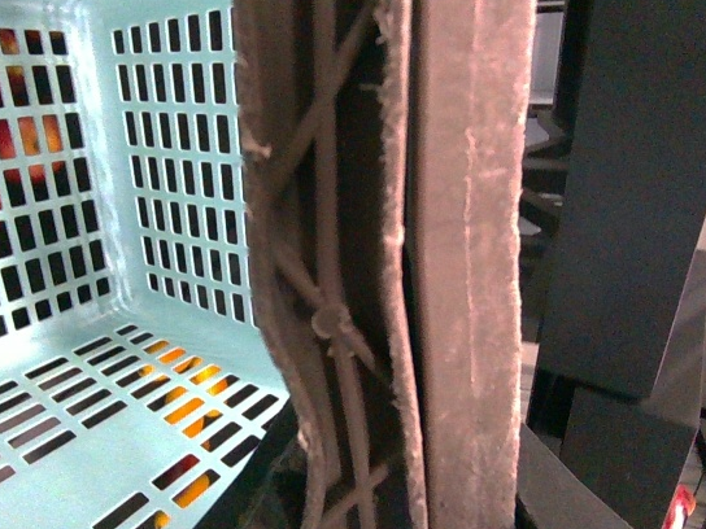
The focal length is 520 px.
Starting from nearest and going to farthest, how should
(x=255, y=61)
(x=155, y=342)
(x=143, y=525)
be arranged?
(x=255, y=61) < (x=143, y=525) < (x=155, y=342)

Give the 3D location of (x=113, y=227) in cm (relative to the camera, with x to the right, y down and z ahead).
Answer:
(-16.8, -2.6, 35.9)

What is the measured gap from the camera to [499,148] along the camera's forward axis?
0.075 metres

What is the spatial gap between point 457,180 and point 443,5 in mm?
23

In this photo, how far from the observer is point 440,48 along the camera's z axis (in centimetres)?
7.0

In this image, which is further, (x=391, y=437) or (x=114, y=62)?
(x=114, y=62)

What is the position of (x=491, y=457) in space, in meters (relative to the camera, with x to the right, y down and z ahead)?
(0.019, 0.027, 0.072)

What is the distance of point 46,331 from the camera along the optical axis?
337mm

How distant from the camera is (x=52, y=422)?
282mm

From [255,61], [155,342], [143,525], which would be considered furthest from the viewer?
[155,342]

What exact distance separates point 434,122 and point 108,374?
312mm

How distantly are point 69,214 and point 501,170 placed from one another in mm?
332

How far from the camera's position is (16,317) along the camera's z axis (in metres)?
0.321

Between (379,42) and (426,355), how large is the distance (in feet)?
0.144

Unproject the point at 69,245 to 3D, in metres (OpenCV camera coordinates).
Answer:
(-0.189, -0.013, 0.339)

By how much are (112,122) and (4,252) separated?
104 millimetres

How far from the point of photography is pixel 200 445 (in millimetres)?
273

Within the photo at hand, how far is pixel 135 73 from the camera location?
31.4 cm

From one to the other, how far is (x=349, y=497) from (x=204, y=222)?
282 mm

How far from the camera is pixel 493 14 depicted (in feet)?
0.231

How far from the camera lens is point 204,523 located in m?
0.069

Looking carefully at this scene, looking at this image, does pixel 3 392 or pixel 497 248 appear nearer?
pixel 497 248

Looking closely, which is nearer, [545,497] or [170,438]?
[545,497]
